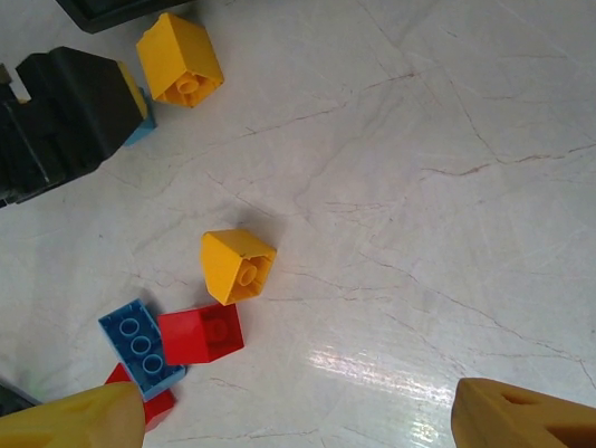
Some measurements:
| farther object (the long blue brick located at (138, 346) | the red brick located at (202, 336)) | The long blue brick |
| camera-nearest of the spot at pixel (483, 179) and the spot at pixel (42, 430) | The spot at pixel (42, 430) |
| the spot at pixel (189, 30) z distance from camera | 26.2 centimeters |
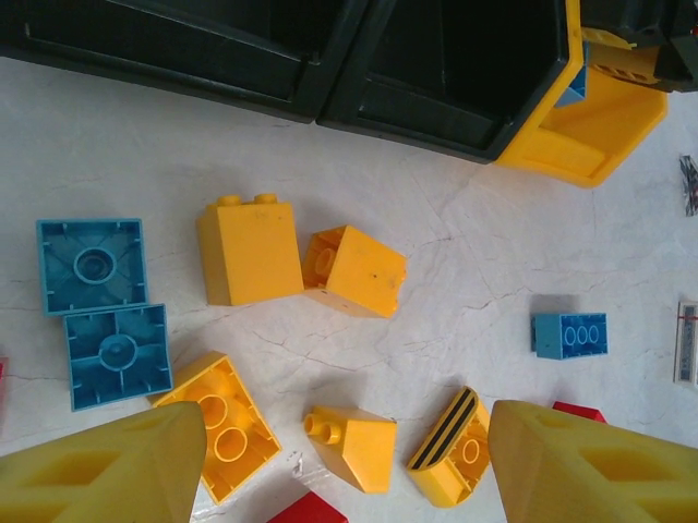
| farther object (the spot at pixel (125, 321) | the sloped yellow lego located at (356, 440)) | The sloped yellow lego located at (356, 440) |
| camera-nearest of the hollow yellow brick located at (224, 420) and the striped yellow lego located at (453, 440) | The hollow yellow brick |
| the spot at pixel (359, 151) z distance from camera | 23.9 centimeters |
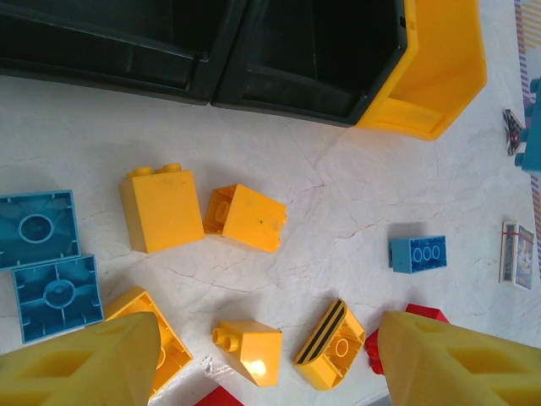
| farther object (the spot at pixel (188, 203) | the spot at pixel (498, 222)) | The spot at pixel (498, 222) |
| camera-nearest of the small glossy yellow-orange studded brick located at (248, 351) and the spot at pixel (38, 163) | The spot at pixel (38, 163) |
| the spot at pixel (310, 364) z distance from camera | 23.1 centimeters |
